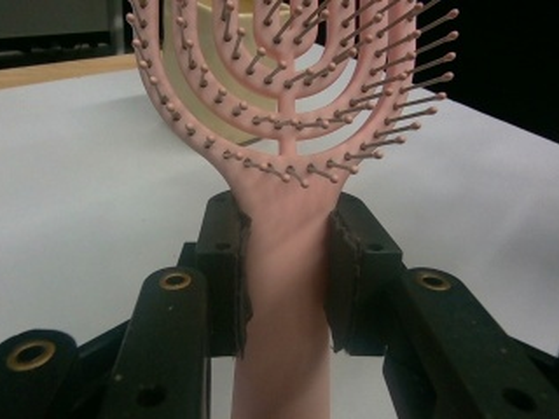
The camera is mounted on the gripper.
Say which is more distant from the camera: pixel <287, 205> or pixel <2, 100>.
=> Pixel <2, 100>.
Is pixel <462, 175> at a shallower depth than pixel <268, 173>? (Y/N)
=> N.
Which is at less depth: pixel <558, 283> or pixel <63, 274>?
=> Pixel <63, 274>.
